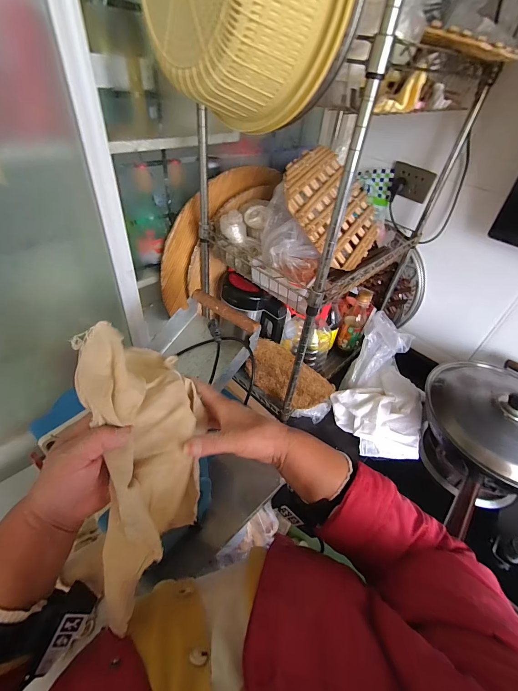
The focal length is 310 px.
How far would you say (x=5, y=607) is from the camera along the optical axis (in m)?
0.252

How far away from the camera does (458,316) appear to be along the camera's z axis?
0.982 metres

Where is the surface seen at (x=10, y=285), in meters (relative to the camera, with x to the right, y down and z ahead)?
(-0.439, -0.107, 0.548)

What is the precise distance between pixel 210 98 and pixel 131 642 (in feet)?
1.896

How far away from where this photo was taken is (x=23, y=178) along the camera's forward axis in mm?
482

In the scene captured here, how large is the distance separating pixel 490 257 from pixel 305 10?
2.673ft

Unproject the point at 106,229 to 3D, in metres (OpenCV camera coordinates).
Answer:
(-0.293, -0.223, 0.594)

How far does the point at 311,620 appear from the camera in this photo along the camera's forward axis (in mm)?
240

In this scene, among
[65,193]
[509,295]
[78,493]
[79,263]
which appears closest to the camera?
[78,493]

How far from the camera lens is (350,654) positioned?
0.213 metres

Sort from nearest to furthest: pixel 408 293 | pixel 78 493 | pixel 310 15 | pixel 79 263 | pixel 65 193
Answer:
pixel 78 493, pixel 310 15, pixel 65 193, pixel 79 263, pixel 408 293

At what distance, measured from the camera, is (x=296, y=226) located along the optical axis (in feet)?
2.068

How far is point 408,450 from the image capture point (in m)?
0.806

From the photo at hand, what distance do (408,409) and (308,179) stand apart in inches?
24.68

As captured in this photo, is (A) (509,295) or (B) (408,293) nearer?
(A) (509,295)

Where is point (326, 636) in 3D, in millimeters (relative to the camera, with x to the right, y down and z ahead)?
(49, 212, 225)

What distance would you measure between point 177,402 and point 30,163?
45.8 cm

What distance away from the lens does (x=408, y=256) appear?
91.2cm

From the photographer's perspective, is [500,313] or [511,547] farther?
[500,313]

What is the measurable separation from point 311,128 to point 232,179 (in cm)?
33.4

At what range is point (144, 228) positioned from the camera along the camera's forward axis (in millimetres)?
713

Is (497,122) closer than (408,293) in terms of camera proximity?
Yes

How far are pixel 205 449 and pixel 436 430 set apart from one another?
609mm
